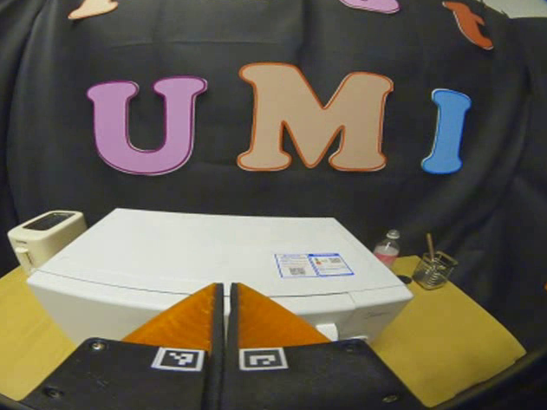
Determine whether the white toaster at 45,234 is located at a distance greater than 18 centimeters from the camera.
Yes
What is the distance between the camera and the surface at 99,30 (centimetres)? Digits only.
47.9
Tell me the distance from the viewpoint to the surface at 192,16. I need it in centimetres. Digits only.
51.3
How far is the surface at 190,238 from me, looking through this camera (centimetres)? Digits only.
36.3
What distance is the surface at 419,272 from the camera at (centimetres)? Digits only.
66.8
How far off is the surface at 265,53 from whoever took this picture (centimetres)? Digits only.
56.6
